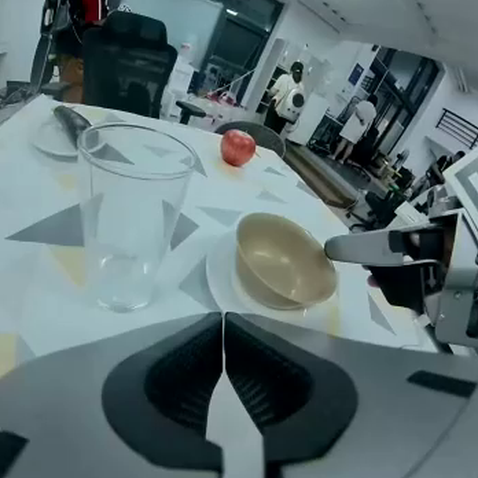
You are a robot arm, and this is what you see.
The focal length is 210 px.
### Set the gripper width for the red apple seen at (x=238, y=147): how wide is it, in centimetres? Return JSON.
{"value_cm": 7.5}

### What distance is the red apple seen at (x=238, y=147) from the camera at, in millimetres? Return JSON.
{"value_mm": 427}

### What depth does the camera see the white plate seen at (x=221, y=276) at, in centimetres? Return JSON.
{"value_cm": 20.3}

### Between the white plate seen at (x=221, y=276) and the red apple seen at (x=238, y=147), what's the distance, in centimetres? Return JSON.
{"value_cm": 30.2}

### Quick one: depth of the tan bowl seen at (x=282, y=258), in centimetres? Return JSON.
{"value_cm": 24.3}

